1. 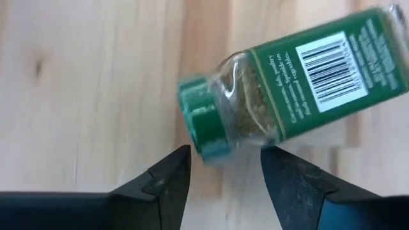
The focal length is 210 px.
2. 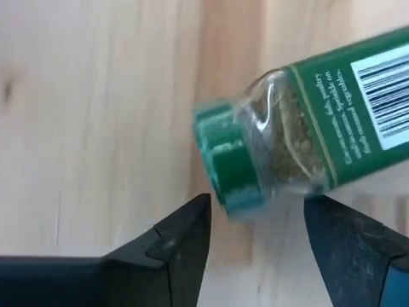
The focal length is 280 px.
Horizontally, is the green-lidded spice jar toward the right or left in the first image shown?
Right
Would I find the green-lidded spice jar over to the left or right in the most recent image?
Right
